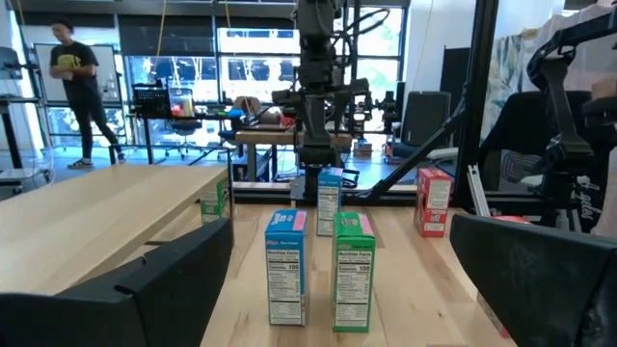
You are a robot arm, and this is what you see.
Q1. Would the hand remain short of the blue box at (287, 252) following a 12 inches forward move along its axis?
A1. no

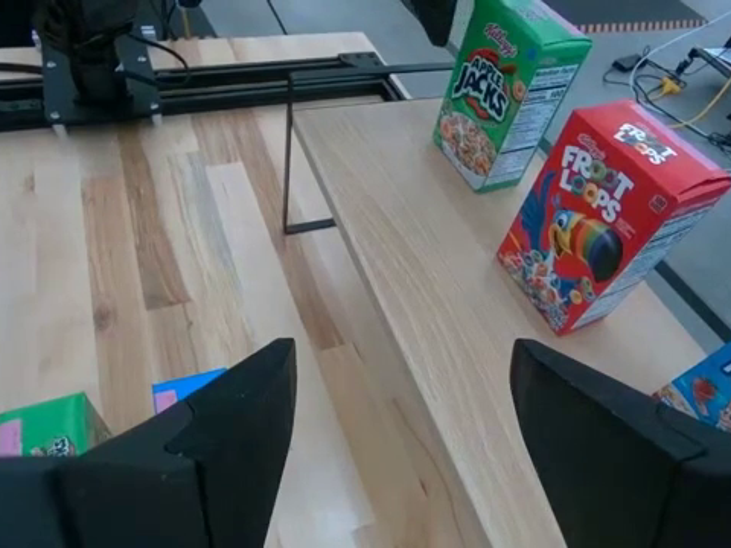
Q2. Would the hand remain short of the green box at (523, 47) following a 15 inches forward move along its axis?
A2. no

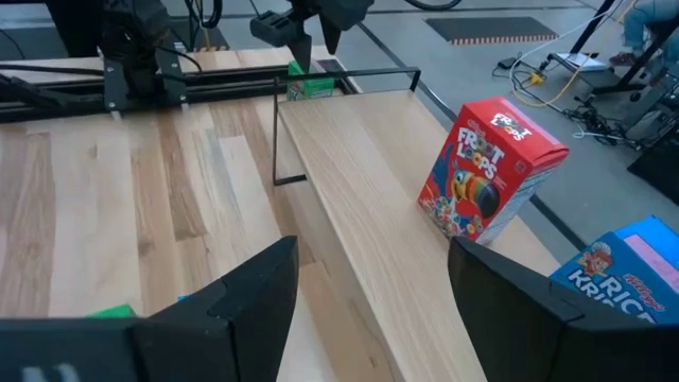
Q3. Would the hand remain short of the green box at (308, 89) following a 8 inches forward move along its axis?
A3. yes

